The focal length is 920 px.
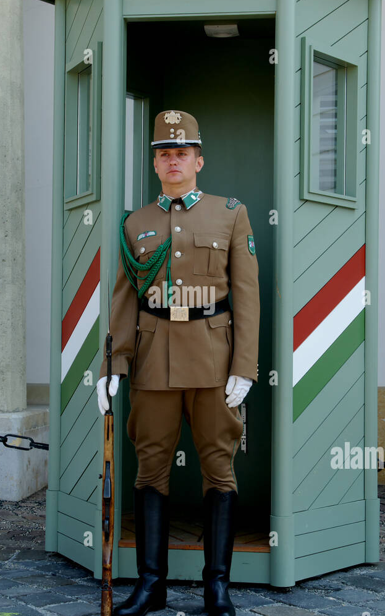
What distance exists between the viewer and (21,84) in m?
6.48

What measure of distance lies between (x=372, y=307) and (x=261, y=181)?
1.03 metres

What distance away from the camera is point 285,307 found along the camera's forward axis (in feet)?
12.9

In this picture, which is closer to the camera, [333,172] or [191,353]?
[191,353]

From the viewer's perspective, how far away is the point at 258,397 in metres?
4.91

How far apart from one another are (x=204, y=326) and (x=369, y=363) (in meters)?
1.09

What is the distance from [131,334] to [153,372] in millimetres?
196

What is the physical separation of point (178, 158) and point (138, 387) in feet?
3.09

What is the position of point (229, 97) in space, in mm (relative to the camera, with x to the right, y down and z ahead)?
(200, -1138, 4996)

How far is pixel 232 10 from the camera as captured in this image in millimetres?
3950

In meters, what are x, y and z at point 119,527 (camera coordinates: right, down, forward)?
(-0.32, 0.96, 4.00)

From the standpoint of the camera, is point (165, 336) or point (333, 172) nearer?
point (165, 336)

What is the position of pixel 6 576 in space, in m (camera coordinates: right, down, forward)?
(-0.83, 1.20, 4.08)

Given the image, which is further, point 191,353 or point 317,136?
point 317,136

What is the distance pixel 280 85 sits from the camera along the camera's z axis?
12.9 ft

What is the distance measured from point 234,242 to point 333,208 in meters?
0.74

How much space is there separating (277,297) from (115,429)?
0.94 m

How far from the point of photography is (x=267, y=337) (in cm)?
482

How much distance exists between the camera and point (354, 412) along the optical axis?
4.29m

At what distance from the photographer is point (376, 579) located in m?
4.09

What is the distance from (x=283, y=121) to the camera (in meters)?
3.95
